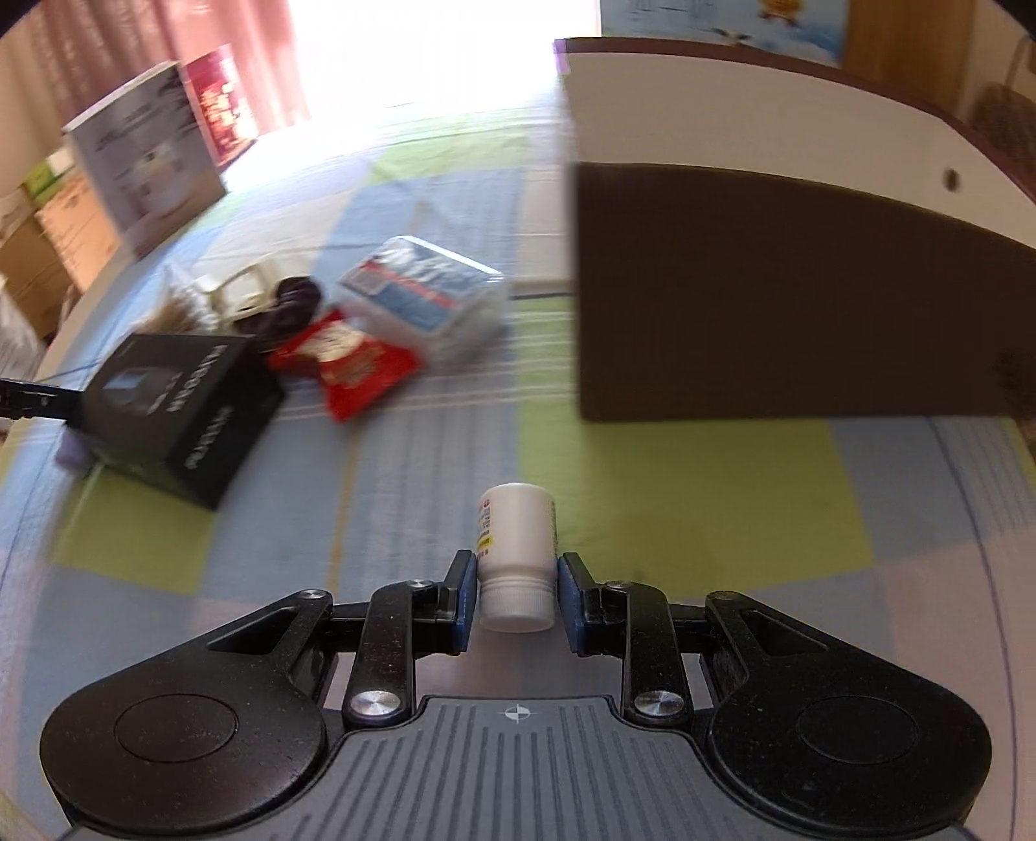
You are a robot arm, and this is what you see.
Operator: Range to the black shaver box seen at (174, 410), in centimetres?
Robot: Roughly 18.5 centimetres.
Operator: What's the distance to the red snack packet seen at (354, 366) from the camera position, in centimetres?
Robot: 21.9 centimetres, roughly.
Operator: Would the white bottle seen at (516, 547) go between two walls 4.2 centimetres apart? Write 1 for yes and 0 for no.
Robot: 1
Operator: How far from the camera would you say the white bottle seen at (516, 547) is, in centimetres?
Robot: Roughly 13.3 centimetres from the viewpoint.
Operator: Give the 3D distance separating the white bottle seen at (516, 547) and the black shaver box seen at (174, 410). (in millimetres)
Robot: About 174 millimetres apart.
